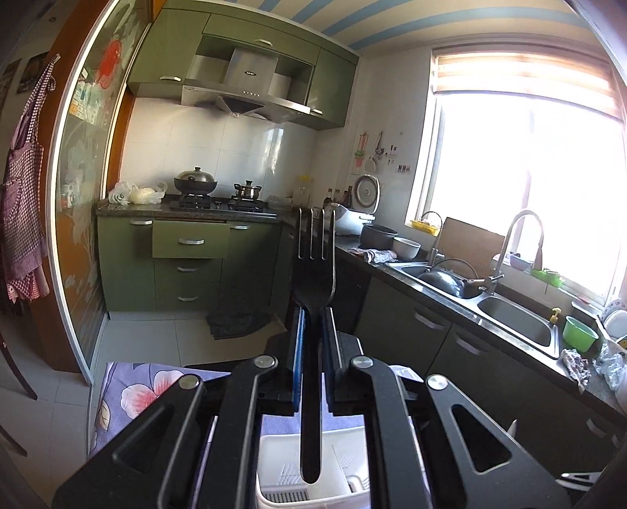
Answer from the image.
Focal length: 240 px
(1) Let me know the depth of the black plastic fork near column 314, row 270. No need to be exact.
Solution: 0.13 metres
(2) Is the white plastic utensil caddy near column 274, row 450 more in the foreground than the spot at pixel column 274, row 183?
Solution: yes
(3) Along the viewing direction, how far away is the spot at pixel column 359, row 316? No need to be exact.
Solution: 1.02 metres
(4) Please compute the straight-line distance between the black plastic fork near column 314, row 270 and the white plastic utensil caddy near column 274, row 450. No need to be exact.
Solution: 0.14 metres
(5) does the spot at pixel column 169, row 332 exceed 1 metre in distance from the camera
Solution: yes
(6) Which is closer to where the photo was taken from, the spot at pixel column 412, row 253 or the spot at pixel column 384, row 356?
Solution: the spot at pixel column 384, row 356
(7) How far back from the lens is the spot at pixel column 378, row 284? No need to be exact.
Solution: 0.93 metres
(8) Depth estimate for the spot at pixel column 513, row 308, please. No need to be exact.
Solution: 0.76 metres
